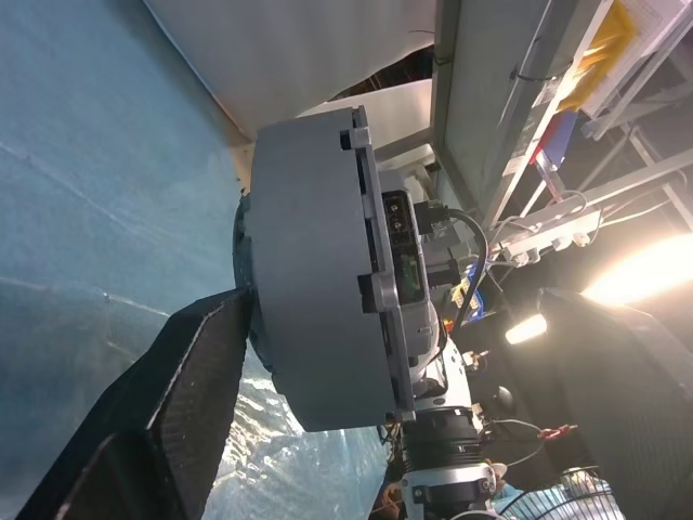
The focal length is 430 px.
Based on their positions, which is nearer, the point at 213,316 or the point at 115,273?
the point at 213,316

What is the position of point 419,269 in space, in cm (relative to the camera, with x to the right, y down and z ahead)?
(2.0, 0.2, 11.7)

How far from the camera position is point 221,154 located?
66.7 cm

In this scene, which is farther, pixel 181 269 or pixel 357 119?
pixel 181 269

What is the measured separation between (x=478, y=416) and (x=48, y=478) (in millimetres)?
329

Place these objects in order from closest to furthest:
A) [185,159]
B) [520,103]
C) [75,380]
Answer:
[75,380] < [185,159] < [520,103]

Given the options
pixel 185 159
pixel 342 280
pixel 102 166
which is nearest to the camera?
pixel 342 280

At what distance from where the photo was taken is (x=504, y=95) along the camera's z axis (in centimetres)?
62.8

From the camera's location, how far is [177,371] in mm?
65

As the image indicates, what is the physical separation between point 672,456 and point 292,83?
0.876 metres

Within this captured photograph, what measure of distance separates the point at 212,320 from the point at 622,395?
7.5 centimetres

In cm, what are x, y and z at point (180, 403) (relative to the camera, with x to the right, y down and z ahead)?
(-2.6, 2.1, 6.5)

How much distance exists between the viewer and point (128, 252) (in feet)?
0.921

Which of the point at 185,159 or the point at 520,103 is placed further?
the point at 520,103

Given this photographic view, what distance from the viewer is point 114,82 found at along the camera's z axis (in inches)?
15.03

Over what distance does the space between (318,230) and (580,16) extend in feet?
1.514

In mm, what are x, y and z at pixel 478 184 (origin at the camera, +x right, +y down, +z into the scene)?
(289, -175, 945)

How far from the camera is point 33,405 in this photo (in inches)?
6.45

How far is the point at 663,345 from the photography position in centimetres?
7.0

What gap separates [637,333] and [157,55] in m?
0.627

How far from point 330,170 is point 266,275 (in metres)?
0.030

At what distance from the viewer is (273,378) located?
0.346 ft

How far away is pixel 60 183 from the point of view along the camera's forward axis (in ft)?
0.796
